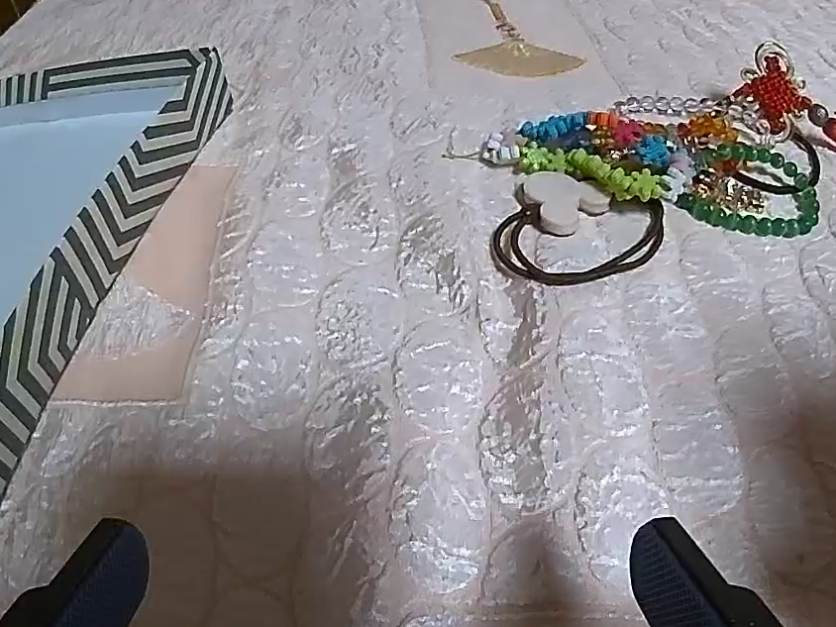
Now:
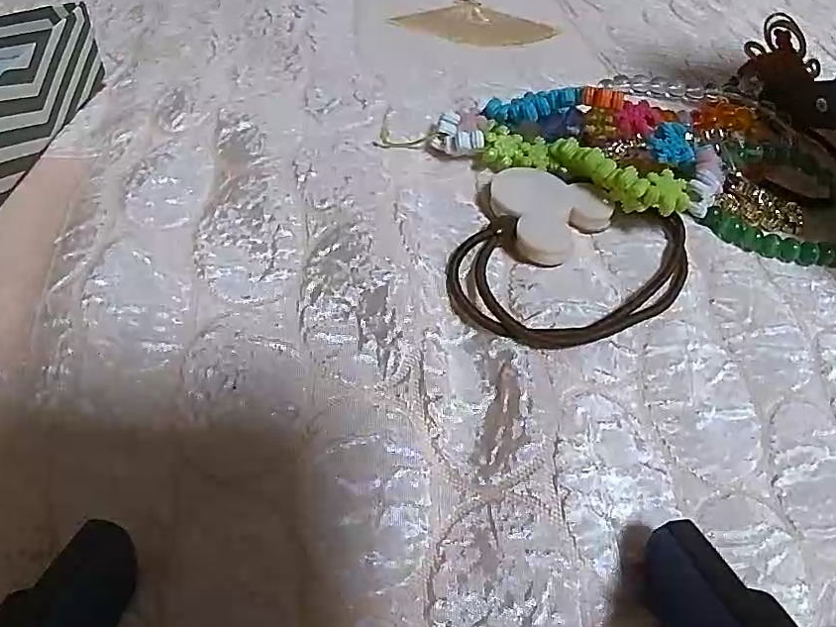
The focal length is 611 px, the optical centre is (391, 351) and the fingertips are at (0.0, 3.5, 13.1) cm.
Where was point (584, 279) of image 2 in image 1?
[587, 244]
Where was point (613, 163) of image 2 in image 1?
[608, 166]
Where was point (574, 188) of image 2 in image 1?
[583, 184]
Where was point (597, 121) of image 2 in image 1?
[601, 136]
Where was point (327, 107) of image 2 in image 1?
[408, 129]
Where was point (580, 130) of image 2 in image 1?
[589, 142]
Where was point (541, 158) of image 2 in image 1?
[560, 164]
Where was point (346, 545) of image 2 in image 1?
[427, 404]
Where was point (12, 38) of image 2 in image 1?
[156, 71]
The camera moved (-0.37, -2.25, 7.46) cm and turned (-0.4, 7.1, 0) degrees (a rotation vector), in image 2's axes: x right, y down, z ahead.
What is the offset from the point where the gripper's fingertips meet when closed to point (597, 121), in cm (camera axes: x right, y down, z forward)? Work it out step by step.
In image 1: (601, 136)
Lens distortion: noticeable, but triangulation still works here
With the camera's turn undone = (601, 136) rotated by (0.4, -7.1, 0) degrees = (520, 139)
Parallax in x = 520 - 597 = -77 px
Pixels from centre = 520 - 391 = 129 px
Depth = (focal length * move right - pixels from centre * move ahead) / parallax = (611 * (-0.37) - 129 * 7.46) / (-77) = (-226.07 - 962.34) / (-77) = -1188.41 / (-77) = 15.4 cm
Right of the camera ~ 5.8 cm
Down from the camera ~ -6.4 cm
From the fingertips = (right, down, depth) - fingertips = (5.8, -6.4, 15.4) - (0.0, 3.5, 13.1) = (5.8, -9.9, 2.3) cm
Would closing now pinch that exact spot? no
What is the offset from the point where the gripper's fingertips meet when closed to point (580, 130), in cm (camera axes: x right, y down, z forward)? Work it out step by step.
In image 1: (589, 142)
Lens distortion: noticeable, but triangulation still works here
With the camera's turn undone = (589, 142) rotated by (0.4, -7.1, 0) degrees = (509, 144)
Parallax in x = 509 - 580 = -71 px
Pixels from centre = 509 - 391 = 118 px
Depth = (focal length * move right - pixels from centre * move ahead) / parallax = (611 * (-0.37) - 118 * 7.46) / (-71) = (-226.07 - 880.28) / (-71) = -1106.35 / (-71) = 15.6 cm
Right of the camera ~ 5.3 cm
Down from the camera ~ -6.2 cm
From the fingertips = (right, down, depth) - fingertips = (5.3, -6.2, 15.6) - (0.0, 3.5, 13.1) = (5.3, -9.7, 2.5) cm
Would closing now pinch that exact spot? no
